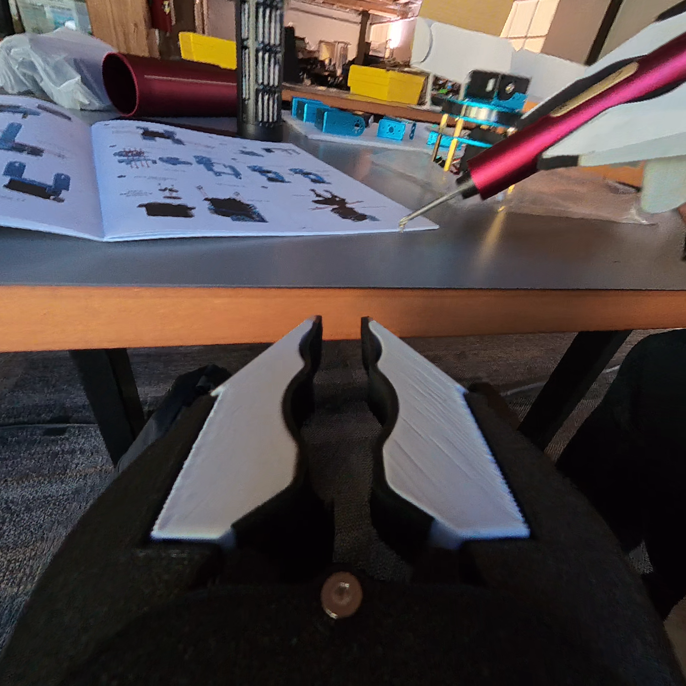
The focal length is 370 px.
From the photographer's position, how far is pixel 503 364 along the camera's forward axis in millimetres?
1484

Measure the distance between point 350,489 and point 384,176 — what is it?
0.779m

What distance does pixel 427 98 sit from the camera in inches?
54.32

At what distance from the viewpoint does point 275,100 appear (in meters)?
0.446

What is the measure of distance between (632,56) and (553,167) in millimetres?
52

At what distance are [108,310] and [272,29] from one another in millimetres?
406

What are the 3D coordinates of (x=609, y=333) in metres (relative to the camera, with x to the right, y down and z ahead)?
(0.598, -0.017, 0.819)

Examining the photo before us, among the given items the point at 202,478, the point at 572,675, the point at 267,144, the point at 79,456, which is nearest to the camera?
the point at 572,675

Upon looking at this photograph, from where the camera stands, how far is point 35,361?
116.0 cm

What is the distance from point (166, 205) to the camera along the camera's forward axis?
0.711 feet

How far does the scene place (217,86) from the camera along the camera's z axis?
53.2 centimetres

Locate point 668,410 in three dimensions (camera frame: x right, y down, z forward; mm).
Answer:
(406, 86, 451)

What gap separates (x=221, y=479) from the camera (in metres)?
0.071

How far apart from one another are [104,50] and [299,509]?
631 mm

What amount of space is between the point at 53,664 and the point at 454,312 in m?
0.195

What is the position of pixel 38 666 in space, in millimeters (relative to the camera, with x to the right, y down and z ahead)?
(-39, 42, 47)

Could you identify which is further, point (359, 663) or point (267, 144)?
point (267, 144)

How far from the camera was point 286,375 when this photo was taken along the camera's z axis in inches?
3.97

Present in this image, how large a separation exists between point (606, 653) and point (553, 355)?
5.800ft

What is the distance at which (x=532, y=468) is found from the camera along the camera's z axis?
2.90 inches

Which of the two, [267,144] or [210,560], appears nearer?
[210,560]

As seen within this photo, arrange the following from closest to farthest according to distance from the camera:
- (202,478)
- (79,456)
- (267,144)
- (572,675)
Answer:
(572,675) → (202,478) → (267,144) → (79,456)

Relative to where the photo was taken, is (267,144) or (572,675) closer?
(572,675)
